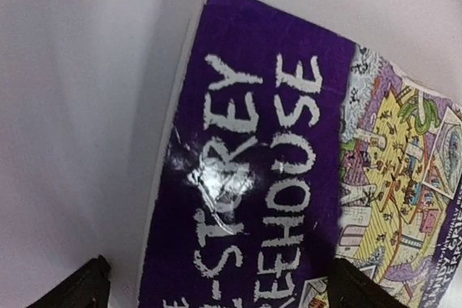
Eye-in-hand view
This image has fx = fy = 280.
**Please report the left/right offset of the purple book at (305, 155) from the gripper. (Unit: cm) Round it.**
3 right

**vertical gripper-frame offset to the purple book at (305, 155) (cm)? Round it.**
4 up

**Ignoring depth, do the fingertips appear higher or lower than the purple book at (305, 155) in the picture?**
lower

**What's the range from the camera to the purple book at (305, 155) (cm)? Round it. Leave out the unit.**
9

